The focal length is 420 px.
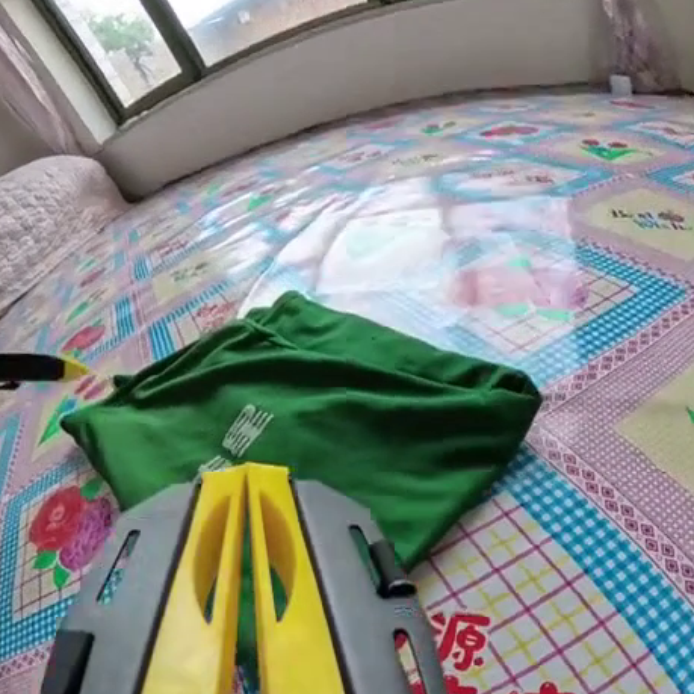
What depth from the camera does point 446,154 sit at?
0.863 metres

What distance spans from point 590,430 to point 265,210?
0.801 meters

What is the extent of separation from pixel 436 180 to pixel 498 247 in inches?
11.65

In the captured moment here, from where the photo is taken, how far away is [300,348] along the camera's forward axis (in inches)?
16.22

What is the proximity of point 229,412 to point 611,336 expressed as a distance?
336mm

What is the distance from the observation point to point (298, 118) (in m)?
1.652

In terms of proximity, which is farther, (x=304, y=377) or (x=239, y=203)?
(x=239, y=203)

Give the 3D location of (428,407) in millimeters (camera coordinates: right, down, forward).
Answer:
(56, 39, 293)

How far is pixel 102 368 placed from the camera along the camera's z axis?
60.4 centimetres

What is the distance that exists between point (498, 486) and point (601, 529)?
72 mm

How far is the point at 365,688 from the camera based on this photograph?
0.053m

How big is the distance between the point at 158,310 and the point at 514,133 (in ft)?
2.721

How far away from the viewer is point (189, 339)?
56.6 centimetres

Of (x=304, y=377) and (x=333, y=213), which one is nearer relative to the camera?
(x=304, y=377)

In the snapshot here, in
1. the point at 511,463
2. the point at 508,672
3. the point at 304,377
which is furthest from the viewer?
the point at 304,377

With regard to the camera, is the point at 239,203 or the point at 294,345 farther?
the point at 239,203

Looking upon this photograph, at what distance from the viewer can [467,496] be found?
0.819 ft

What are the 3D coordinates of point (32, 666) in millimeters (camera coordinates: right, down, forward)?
(-258, 250, 214)

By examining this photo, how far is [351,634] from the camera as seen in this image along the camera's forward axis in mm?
63

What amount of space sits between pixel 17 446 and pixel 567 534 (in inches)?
27.61

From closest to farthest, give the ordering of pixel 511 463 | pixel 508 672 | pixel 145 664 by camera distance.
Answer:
pixel 145 664
pixel 508 672
pixel 511 463

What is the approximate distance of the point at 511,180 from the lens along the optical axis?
0.669m

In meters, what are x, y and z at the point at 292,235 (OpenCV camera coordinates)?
(-0.088, -0.194, 0.739)
